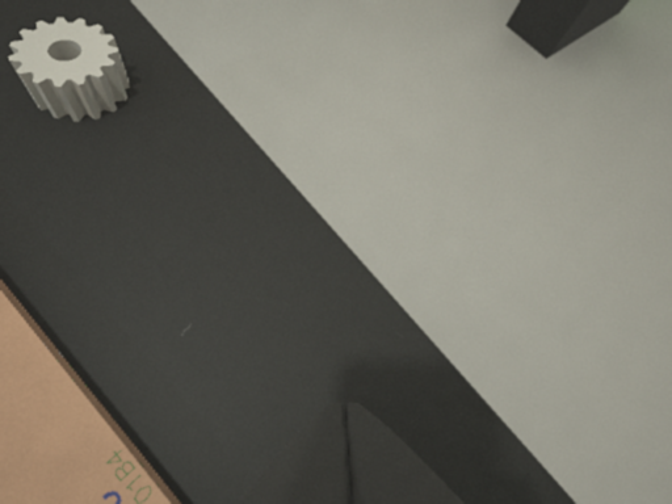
[request] Looking at this photo, what's the depth of pixel (305, 137)? Tell me briefly.
[reply] From where the picture was taken, pixel (305, 137) is about 125cm away.
[request] At what distance from the camera does the gear @ (75, 79) appear? Tell me briefly.
[reply] The depth of the gear @ (75, 79) is 15cm.
[request] What depth would a depth sensor at the camera report for pixel (519, 328)? Tell me briefly.
[reply] From the viewpoint of this photo, pixel (519, 328) is 110cm away.
[request] Would pixel (118, 131) be more than 23cm from the camera in this shot?
[reply] no
[request] Let me check the distance from the gear @ (75, 79) to pixel (305, 137). Tell me briefly.
[reply] distance from the gear @ (75, 79) to pixel (305, 137) is roughly 113cm
[request] How far from the camera would you say pixel (496, 297) is? Tell me briefly.
[reply] From where the picture was taken, pixel (496, 297) is about 112cm away.
[request] Does pixel (586, 217) fall at a range of less than 300cm from the camera?
[reply] yes
[request] What's the depth of pixel (431, 72) in this frame? Tell me briefly.
[reply] From the viewpoint of this photo, pixel (431, 72) is 147cm away.
